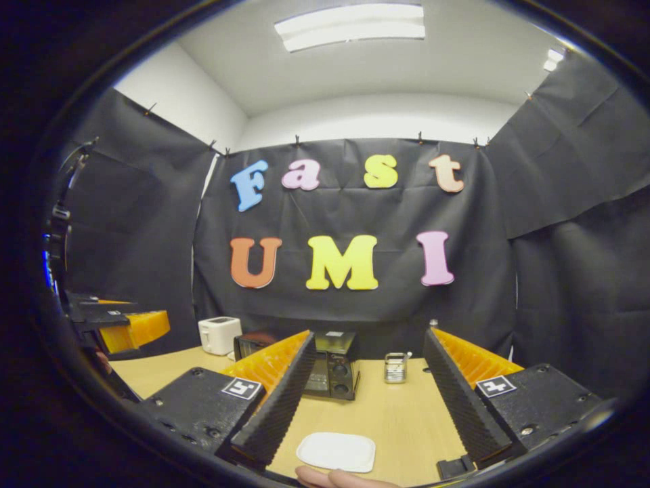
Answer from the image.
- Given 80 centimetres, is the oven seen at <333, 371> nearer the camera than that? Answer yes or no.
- Yes.
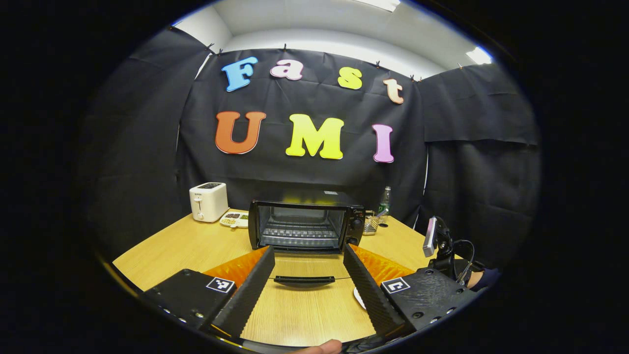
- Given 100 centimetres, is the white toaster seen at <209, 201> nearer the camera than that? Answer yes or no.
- Yes.
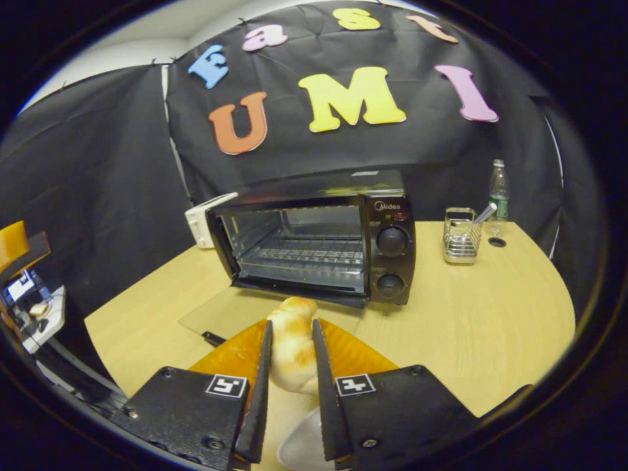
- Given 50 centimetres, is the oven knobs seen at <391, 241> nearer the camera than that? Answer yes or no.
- Yes.
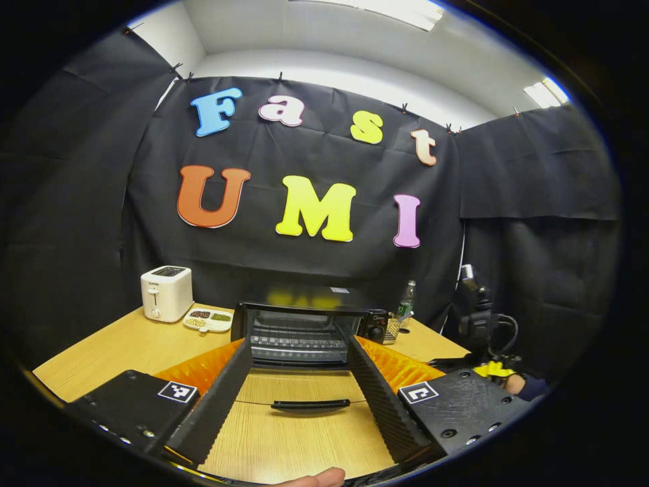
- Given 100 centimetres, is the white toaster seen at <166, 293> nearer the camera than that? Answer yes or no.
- Yes.
